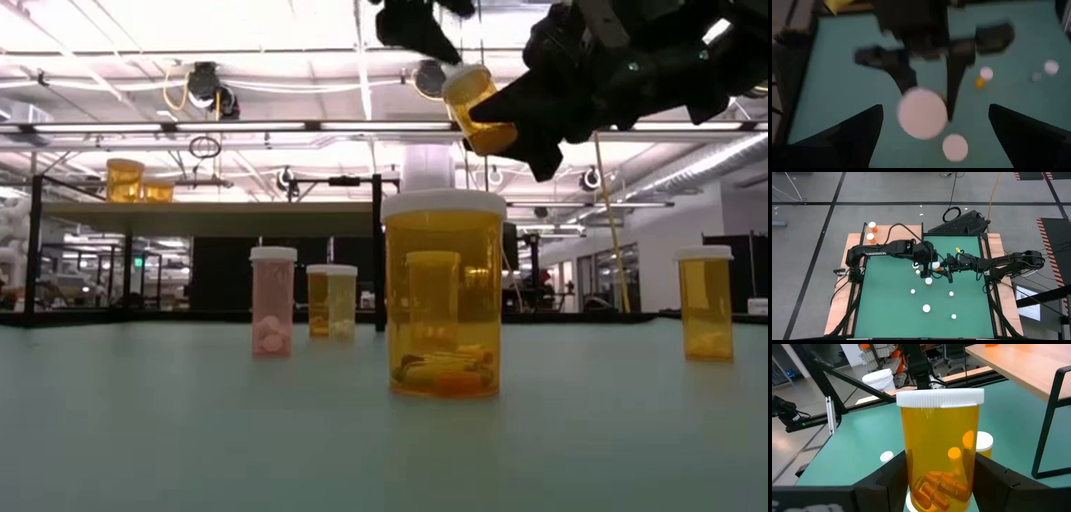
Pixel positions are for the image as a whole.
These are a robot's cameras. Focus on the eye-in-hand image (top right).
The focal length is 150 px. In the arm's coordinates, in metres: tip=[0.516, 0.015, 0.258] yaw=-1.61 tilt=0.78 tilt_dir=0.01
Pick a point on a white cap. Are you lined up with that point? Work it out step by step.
White cap: pixel (922, 113)
Where the gripper would land if it went straight down: (935, 120)
Gap right in the image ≈ -0.012 m
Gap up in the image ≈ 0.007 m
Image right, in the arm's axes = (cos(yaw), sin(yaw)) = (cos(-1.61), sin(-1.61)) = (-0.039, -0.999)
Image up, in the arm's axes = (-sin(yaw), cos(yaw)) = (0.999, -0.039)
Move = gap right * image right + gap up * image up = -0.012 * (-0.039, -0.999) + 0.007 * (0.999, -0.039) = (0.007, 0.012) m
Target = tip + move = (0.516, 0.015) + (0.007, 0.012) = (0.523, 0.027) m
Length of the move = sqrt(0.007^2 + 0.012^2) = 0.014 m
Lined up (within 0.02 m)? 0.014 < 0.02, so yes
